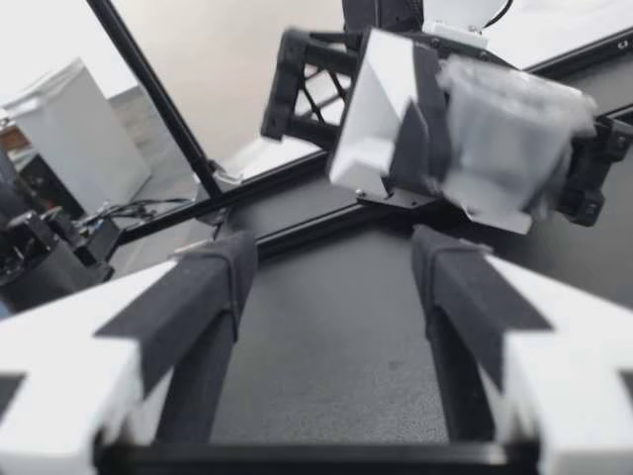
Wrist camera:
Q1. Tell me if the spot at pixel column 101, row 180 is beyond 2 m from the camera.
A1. Yes.

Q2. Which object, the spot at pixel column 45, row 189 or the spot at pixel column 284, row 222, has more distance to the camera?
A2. The spot at pixel column 45, row 189.

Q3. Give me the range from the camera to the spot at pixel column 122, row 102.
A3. About 4.46 m.

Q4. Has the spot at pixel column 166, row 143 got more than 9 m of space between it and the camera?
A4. No.

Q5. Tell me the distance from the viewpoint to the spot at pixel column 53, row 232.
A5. About 0.81 m.

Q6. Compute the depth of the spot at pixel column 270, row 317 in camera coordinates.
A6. About 0.59 m.

